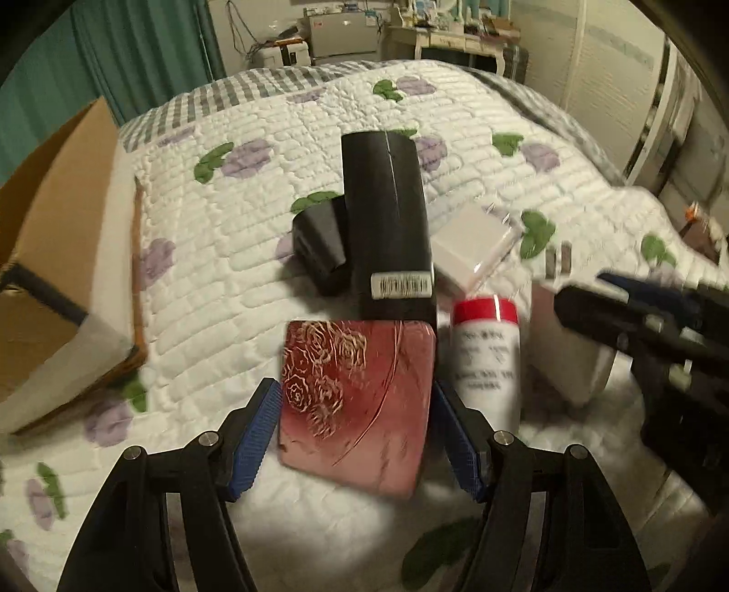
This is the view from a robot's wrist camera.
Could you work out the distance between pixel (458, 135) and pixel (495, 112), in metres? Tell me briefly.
As the crow flies, pixel (458, 135) to pixel (495, 112) is 0.082 metres.
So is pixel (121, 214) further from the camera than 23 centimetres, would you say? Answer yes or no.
No.
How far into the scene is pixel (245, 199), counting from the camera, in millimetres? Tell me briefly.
Along the camera's viewing axis, pixel (245, 199) is 180 millimetres out.
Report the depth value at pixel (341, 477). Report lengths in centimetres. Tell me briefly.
From the lens, pixel (341, 477) is about 10.4 centimetres away.
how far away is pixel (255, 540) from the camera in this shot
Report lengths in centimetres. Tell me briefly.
Along the camera's viewing axis, pixel (255, 540) is 9.0 centimetres out.
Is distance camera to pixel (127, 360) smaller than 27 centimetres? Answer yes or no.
Yes.
